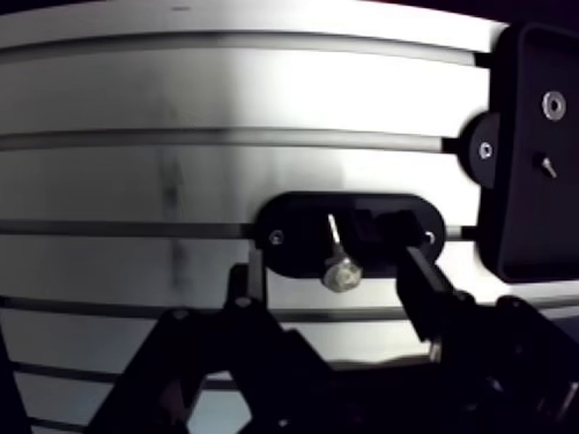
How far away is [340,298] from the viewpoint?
0.808ft

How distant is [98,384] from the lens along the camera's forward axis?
0.252 m

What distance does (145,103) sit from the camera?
210 mm

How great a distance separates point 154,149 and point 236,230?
0.061m

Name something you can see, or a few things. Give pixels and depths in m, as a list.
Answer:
- bolt [338,260]: 0.188 m
- small black oval holder [289,227]: 0.224 m

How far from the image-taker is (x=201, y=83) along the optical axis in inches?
8.30

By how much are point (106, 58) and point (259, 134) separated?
0.089 meters

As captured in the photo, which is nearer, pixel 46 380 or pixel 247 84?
pixel 247 84

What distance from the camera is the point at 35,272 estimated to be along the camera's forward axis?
8.98 inches

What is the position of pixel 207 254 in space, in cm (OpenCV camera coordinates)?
(-4.4, 2.0, 23.4)

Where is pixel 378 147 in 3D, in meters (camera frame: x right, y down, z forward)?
(0.048, -0.037, 0.234)

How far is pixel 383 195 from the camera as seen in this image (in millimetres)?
229

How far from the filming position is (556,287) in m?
0.259

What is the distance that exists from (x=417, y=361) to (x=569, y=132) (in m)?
0.173

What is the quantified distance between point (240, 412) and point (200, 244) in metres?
0.116

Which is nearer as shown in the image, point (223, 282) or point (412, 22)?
point (412, 22)

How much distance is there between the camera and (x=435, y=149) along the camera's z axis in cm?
23.9

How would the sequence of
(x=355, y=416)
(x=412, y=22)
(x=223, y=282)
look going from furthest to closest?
(x=223, y=282)
(x=412, y=22)
(x=355, y=416)
